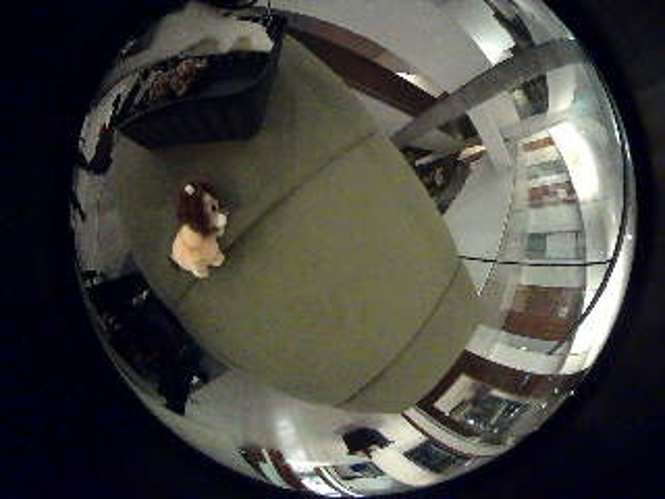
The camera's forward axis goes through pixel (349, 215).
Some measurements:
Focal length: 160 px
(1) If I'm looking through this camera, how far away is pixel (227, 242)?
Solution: Depth: 9.8 inches.
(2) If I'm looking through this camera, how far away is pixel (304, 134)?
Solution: Depth: 12.8 inches.
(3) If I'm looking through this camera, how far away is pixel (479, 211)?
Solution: Depth: 106.7 inches.
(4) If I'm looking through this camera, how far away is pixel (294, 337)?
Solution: Depth: 10.9 inches.
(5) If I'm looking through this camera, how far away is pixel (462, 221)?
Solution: Depth: 114.0 inches.
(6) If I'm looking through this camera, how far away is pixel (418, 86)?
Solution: Depth: 138.4 inches.
